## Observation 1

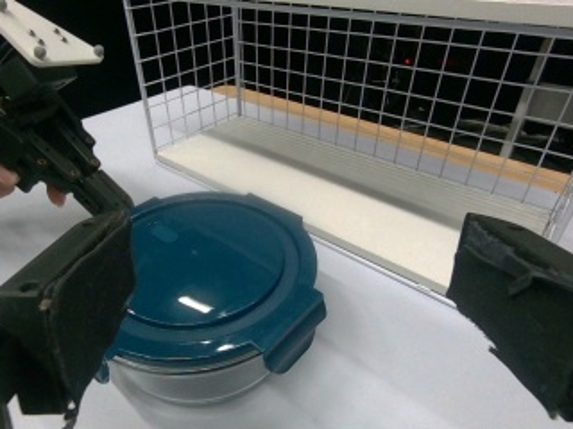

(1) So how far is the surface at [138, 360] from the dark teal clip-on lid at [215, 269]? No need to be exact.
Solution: 7 centimetres
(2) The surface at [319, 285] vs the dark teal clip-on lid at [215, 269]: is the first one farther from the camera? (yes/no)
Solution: yes
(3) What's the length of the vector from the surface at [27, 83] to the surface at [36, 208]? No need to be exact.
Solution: 20 centimetres
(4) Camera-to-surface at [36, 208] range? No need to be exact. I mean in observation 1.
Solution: 39 centimetres
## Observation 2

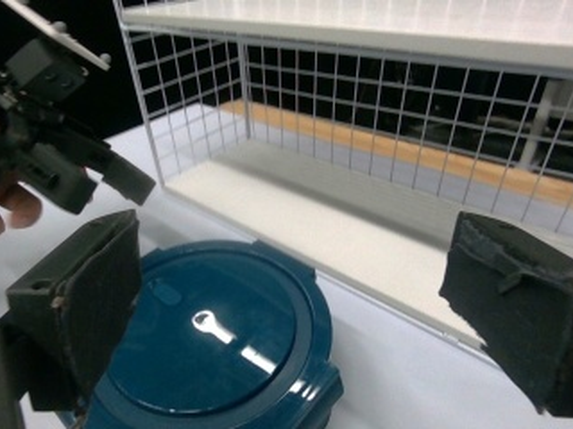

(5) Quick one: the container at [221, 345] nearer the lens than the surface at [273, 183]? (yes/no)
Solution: yes
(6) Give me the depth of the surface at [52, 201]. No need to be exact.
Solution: 20 centimetres
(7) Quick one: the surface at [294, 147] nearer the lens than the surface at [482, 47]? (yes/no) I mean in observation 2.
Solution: no
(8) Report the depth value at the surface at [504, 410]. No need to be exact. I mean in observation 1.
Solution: 23 centimetres
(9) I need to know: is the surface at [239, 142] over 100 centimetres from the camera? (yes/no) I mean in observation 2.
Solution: no
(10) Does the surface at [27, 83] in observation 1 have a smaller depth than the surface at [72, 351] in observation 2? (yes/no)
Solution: no
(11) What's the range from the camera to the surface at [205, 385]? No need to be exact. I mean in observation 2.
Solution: 18 centimetres
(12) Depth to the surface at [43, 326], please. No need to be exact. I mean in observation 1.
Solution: 6 centimetres
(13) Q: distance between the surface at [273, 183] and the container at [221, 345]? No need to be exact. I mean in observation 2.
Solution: 26 centimetres
